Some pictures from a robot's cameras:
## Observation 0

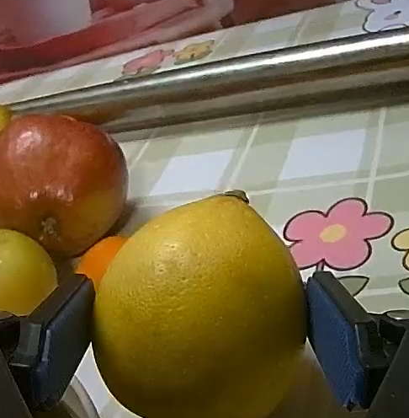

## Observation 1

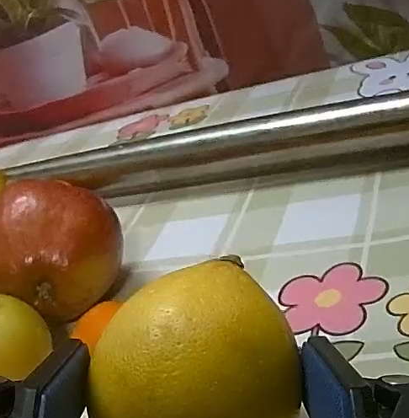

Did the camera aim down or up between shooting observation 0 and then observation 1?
Up.
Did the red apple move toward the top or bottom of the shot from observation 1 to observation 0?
Top.
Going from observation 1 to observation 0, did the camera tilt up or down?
Down.
